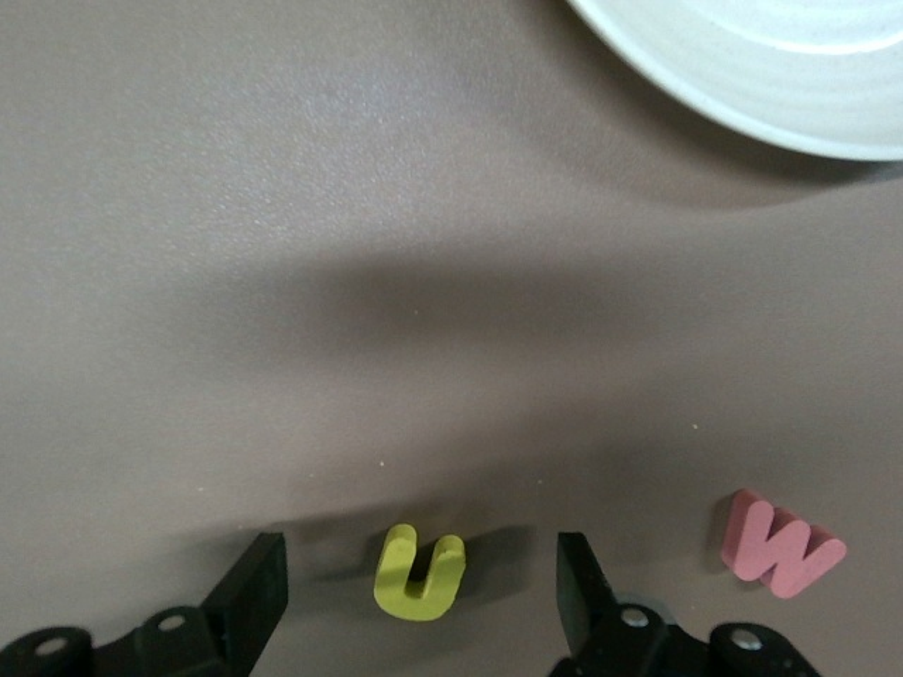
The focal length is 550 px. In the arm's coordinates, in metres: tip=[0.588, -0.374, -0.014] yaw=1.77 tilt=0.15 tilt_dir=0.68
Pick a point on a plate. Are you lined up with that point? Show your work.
Plate: at (797, 74)
Where the gripper would land: (421, 551)
Gap right in the picture ≈ 0.098 m
Gap up in the picture ≈ 0.130 m
Picture right, in the arm's axes = (cos(yaw), sin(yaw)) = (cos(1.77), sin(1.77)) = (-0.198, 0.980)
Picture up, in the arm's axes = (-sin(yaw), cos(yaw)) = (-0.980, -0.198)
Move = gap right · picture right + gap up · picture up = 0.098 · (-0.198, 0.980) + 0.130 · (-0.980, -0.198) = (-0.147, 0.070) m
New position = tip + move = (0.588, -0.374) + (-0.147, 0.070) = (0.441, -0.304) m
Length of the move = √((-0.147)² + 0.070²) = 0.163 m
Lined up (within 0.02 m)? 0.163 ≥ 0.02, so no
